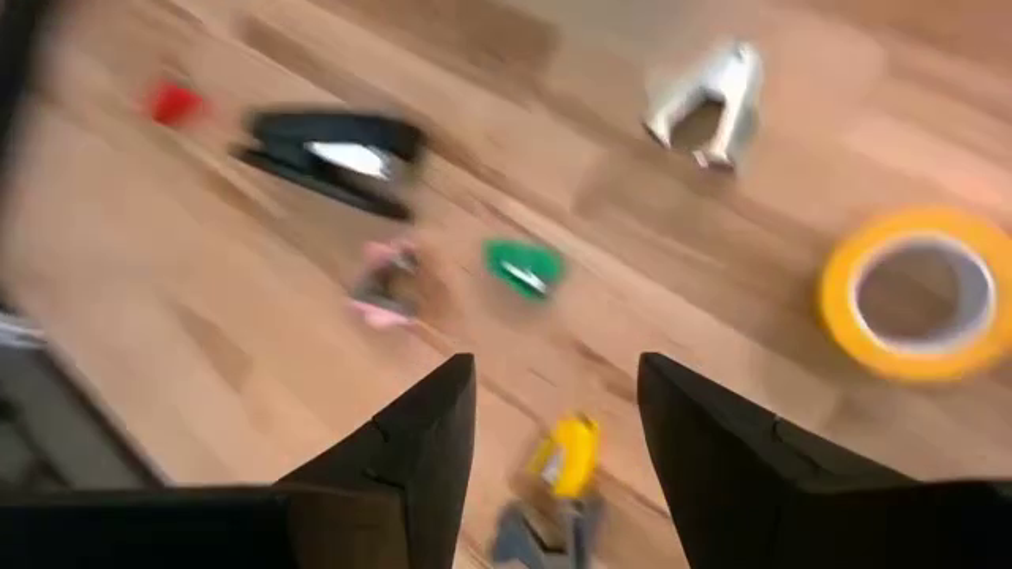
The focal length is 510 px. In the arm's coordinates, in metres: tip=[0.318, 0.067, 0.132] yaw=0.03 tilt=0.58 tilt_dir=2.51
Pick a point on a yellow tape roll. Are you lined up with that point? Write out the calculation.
Yellow tape roll: pixel (936, 357)
Where the gripper would land: (684, 321)
Offset right in the picture ≈ 0.089 m
Offset up in the picture ≈ -0.008 m
Picture right, in the arm's axes = (cos(yaw), sin(yaw)) = (cos(0.03), sin(0.03)) = (1.000, 0.030)
Picture up, in the arm's axes = (-sin(yaw), cos(yaw)) = (-0.030, 1.000)
Move = offset right × picture right + offset up × picture up = 0.089 × (1.000, 0.030) + (-0.008) × (-0.030, 1.000) = (0.089, -0.005) m
New position = tip + move = (0.318, 0.067) + (0.089, -0.005) = (0.407, 0.062) m
Distance to move = √(0.089² + (-0.005)²) = 0.089 m
Lined up (within 0.02 m)? 0.089 ≥ 0.02, so no
